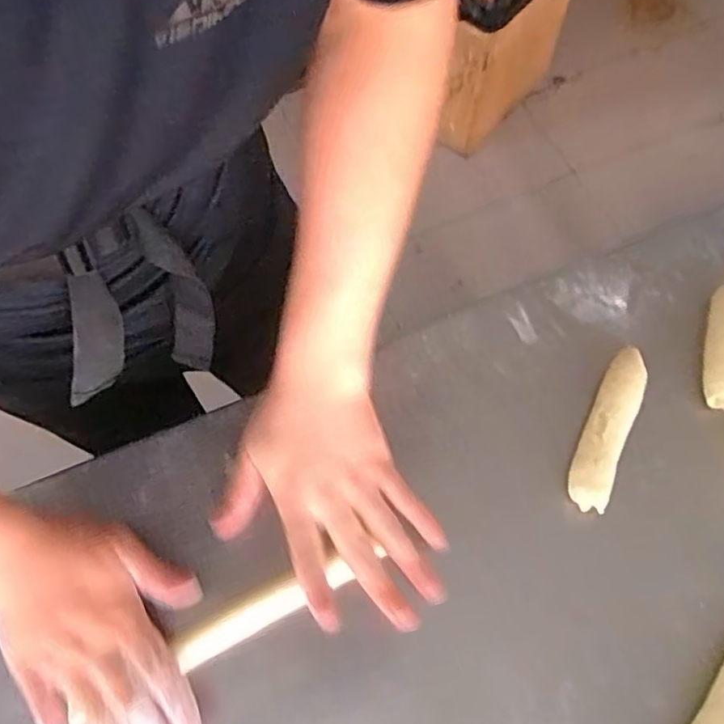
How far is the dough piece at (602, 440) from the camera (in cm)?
48.2
